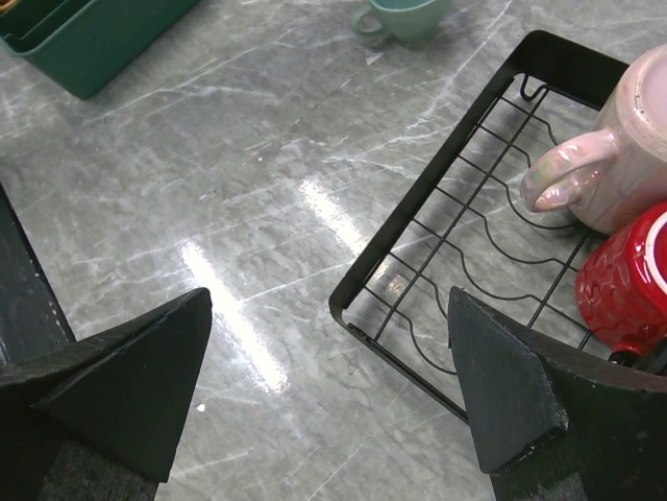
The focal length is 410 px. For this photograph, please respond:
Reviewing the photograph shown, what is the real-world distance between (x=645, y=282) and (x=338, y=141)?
0.287 m

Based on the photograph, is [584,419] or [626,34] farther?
[626,34]

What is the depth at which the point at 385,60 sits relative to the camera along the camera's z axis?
1.432 ft

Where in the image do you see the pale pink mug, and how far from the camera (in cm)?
[615,167], 24.7 cm

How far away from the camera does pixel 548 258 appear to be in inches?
13.39

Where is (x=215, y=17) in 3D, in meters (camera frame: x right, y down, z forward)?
(-0.158, -0.289, 0.506)

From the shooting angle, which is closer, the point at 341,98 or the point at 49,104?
the point at 341,98

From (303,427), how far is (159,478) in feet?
0.791

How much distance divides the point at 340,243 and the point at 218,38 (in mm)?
314

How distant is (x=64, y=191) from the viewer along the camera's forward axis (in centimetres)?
46.2

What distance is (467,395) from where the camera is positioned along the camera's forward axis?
0.410ft

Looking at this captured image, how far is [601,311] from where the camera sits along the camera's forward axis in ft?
0.893

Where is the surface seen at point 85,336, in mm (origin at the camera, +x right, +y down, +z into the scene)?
(-252, 86, 399)

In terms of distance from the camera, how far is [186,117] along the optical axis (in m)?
0.463

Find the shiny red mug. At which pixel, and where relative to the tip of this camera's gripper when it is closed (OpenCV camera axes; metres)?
[631, 282], offset (0.171, 0.001, 0.082)

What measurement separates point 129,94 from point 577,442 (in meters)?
0.563

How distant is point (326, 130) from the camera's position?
42.2 cm

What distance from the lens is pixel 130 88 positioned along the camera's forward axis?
49.5 cm
